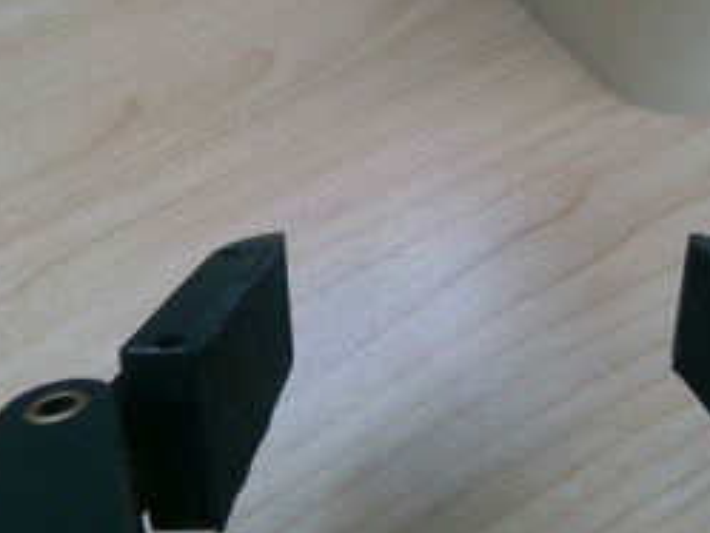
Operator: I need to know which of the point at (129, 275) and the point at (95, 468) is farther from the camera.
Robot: The point at (129, 275).
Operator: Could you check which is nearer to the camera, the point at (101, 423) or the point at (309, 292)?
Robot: The point at (101, 423).
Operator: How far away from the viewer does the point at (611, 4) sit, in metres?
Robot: About 0.156m.
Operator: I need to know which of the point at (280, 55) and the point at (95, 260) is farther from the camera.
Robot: The point at (280, 55).
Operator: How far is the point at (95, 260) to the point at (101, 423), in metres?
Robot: About 0.105m.
